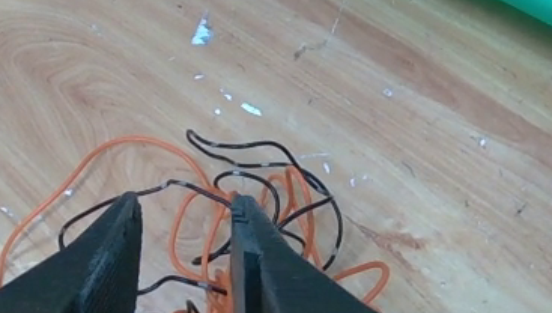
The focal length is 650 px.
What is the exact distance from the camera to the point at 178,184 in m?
0.247

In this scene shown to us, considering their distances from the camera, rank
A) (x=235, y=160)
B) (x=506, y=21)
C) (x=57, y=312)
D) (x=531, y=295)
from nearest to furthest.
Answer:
(x=57, y=312)
(x=531, y=295)
(x=235, y=160)
(x=506, y=21)

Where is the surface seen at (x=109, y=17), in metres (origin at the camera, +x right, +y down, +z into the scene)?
(-0.074, -0.062, 0.278)

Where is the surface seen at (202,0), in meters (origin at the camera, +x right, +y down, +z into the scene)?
(-0.033, -0.068, 0.279)

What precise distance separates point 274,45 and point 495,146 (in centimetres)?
9.5

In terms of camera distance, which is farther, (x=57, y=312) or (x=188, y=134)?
(x=188, y=134)

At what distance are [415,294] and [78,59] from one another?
0.539 feet

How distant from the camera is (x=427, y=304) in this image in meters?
0.229

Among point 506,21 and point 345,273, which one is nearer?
point 345,273

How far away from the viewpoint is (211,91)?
262mm

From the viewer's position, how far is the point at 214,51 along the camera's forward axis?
269 millimetres

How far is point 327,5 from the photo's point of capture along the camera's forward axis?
277mm

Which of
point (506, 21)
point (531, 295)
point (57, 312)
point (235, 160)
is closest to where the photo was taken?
point (57, 312)

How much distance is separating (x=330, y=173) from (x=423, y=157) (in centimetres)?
3.6

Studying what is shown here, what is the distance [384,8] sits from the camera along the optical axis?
275 millimetres

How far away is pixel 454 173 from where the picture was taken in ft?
0.809

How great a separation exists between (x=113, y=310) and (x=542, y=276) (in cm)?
17.3

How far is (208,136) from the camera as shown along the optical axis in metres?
0.255

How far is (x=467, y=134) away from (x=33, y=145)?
17.0 centimetres

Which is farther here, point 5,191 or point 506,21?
point 506,21

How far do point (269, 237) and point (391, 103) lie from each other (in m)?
0.154

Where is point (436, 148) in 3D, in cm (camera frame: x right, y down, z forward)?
(6.0, -0.4, 25.0)

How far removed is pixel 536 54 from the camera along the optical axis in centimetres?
26.5
